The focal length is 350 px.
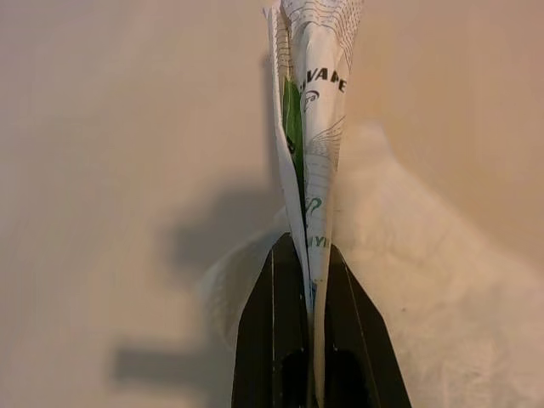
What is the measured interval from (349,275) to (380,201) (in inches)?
1.77

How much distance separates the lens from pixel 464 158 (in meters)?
0.118

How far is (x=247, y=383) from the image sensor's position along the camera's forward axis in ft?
0.196

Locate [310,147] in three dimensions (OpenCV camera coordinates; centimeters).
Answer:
(1.0, -1.3, 8.7)

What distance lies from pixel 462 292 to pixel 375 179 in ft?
0.142

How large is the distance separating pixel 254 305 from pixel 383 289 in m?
0.048

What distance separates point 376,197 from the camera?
115mm

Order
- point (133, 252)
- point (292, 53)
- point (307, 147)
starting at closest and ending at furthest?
point (307, 147) < point (292, 53) < point (133, 252)

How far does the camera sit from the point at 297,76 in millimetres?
105

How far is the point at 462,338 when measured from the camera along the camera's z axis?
0.096 metres

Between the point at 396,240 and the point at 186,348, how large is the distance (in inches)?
3.05

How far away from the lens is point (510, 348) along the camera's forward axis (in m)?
0.093

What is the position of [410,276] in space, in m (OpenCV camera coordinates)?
(0.041, 0.023, 0.103)

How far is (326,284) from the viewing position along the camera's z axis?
2.93 inches

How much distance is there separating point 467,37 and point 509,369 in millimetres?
127

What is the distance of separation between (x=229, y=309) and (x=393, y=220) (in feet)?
0.200

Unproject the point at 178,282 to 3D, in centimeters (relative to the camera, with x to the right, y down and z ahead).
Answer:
(-3.4, 3.0, 12.5)

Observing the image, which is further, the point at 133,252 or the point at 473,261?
the point at 133,252

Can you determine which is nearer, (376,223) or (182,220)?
(376,223)

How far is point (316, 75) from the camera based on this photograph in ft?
0.322

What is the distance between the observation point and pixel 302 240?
0.262 ft

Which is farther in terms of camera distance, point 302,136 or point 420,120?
point 420,120

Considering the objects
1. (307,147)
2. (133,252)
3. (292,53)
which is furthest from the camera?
(133,252)
